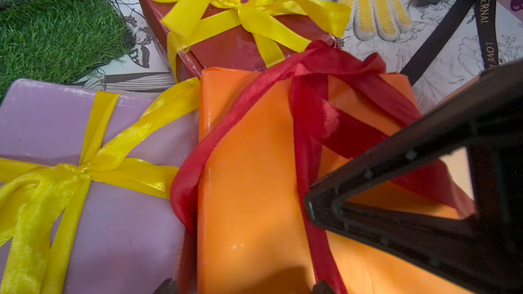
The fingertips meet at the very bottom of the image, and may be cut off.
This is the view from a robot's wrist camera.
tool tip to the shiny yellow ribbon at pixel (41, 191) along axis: 3.5 centimetres
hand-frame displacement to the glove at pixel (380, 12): Right: 20.4 centimetres, up: 14.6 centimetres, forward: 32.4 centimetres
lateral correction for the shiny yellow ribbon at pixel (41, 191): Left
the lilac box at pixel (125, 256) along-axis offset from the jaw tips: 2.3 centimetres
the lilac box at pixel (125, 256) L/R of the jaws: Left
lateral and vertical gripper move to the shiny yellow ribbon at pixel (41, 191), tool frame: Left: 11.0 centimetres, up: 2.8 centimetres
